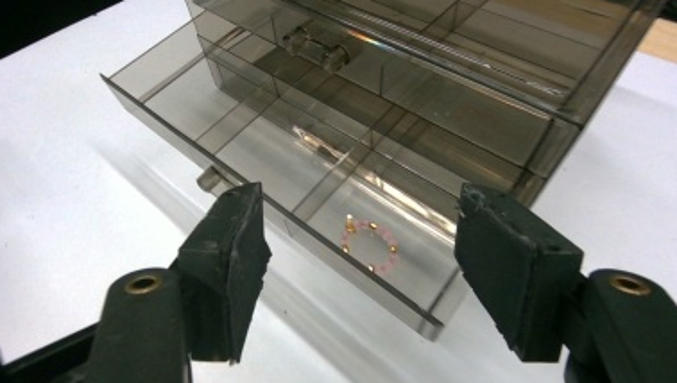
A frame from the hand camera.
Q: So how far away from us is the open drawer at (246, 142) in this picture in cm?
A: around 26.6 cm
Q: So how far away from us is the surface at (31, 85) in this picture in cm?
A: around 31.4 cm
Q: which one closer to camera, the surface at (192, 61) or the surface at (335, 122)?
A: the surface at (335, 122)
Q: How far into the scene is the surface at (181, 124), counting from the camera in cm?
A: around 28.0 cm
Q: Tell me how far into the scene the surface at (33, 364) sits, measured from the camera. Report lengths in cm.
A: around 5.7 cm
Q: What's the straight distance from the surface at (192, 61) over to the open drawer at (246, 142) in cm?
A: around 6.4 cm
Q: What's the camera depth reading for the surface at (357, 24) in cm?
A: around 16.4 cm
